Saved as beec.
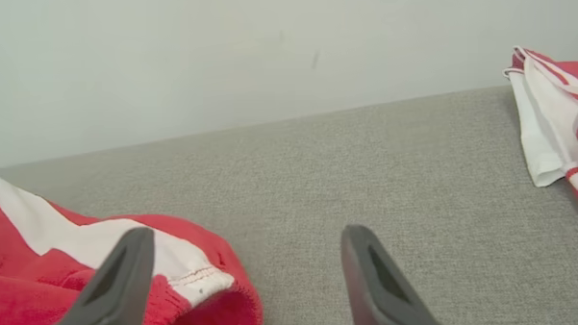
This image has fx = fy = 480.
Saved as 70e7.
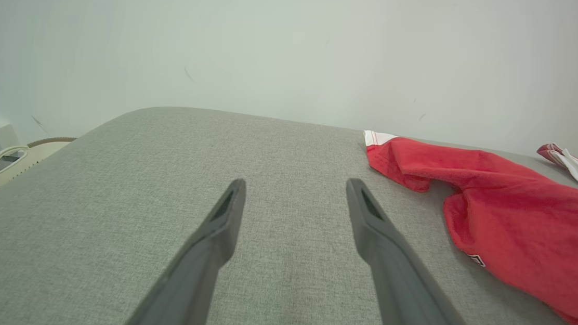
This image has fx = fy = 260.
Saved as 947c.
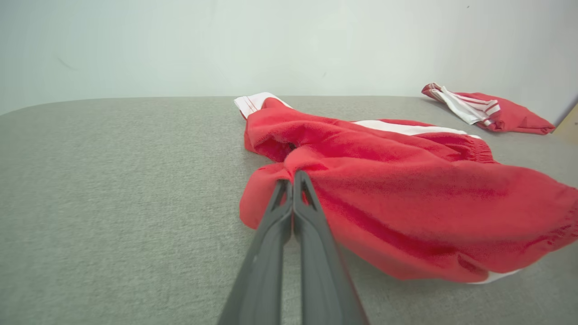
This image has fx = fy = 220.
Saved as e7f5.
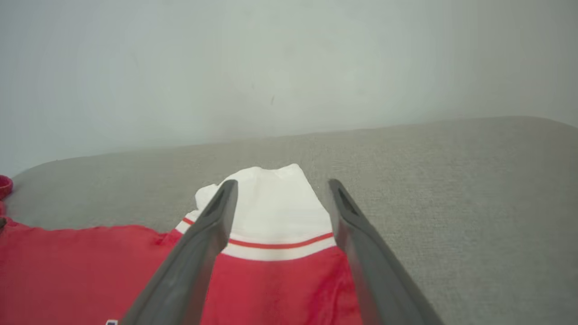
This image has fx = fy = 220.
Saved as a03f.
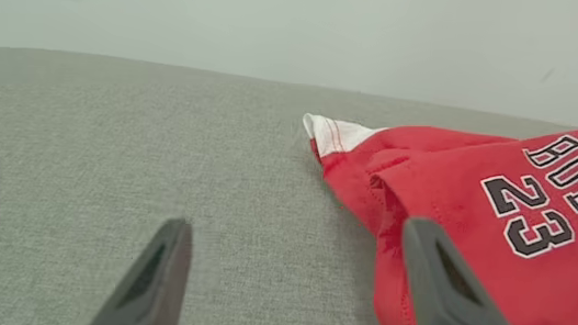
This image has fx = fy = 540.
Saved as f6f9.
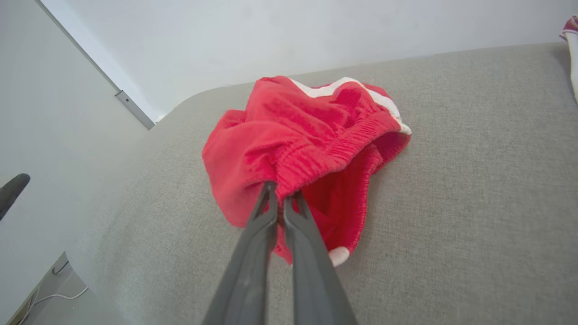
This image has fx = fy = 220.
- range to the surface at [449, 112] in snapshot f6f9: 21.4 cm
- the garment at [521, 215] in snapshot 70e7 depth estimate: 19.1 cm
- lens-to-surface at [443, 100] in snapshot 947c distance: 41.7 cm
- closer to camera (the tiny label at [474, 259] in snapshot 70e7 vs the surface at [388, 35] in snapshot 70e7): the tiny label at [474, 259] in snapshot 70e7
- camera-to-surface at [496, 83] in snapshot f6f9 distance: 22.1 cm
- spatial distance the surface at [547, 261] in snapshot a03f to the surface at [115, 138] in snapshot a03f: 23.3 cm
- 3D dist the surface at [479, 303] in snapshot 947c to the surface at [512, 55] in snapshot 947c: 87.9 cm
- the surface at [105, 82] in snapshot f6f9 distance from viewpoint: 90.5 cm
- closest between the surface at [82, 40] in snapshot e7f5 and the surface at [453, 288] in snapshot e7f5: the surface at [453, 288] in snapshot e7f5
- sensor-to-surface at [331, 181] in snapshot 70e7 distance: 27.7 cm
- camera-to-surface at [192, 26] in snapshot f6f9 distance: 62.7 cm
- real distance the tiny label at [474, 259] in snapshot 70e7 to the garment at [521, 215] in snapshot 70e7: 4.9 cm
